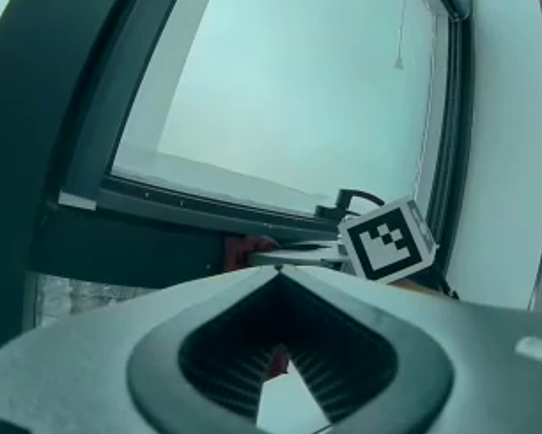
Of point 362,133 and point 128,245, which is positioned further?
point 362,133

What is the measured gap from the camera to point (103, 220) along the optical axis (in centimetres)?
22.7

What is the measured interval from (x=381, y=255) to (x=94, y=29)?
29.8 centimetres

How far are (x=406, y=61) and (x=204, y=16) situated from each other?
1.844ft

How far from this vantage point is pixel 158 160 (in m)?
0.311

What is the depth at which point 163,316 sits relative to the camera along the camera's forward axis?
0.081 m

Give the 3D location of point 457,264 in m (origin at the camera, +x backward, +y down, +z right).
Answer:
(-0.708, 0.164, 0.534)

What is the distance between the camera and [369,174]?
22.52 inches

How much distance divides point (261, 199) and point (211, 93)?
0.582 feet

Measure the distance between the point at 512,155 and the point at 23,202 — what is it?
3.203 feet

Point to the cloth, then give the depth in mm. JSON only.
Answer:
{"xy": [238, 259], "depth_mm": 311}

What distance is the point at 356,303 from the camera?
0.284 feet

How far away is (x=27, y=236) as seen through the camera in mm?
163

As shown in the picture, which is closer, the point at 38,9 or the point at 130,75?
the point at 38,9

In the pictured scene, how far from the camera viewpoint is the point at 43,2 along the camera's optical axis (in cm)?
11.4

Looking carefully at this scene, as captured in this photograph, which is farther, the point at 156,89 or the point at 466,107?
the point at 466,107

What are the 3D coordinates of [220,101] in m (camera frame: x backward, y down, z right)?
(-0.334, -0.154, -0.070)

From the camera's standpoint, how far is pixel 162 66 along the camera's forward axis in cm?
27.5
